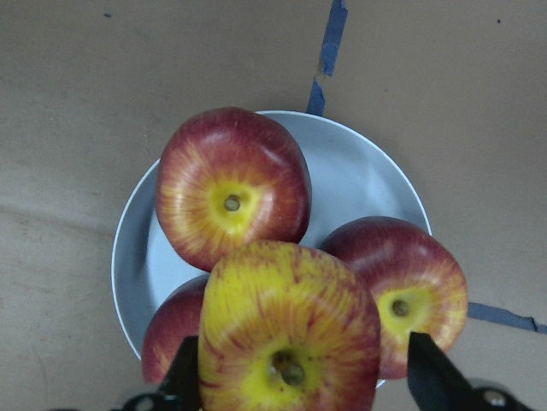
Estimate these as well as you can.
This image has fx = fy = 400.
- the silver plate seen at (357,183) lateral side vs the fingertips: Right
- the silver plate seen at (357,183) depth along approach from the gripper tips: 8.2 cm
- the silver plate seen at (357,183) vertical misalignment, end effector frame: 6.3 cm up
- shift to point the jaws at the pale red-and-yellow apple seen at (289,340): 0.7 cm to the left / 2.3 cm up
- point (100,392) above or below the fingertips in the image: Below
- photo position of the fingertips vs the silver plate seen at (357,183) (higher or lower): Lower
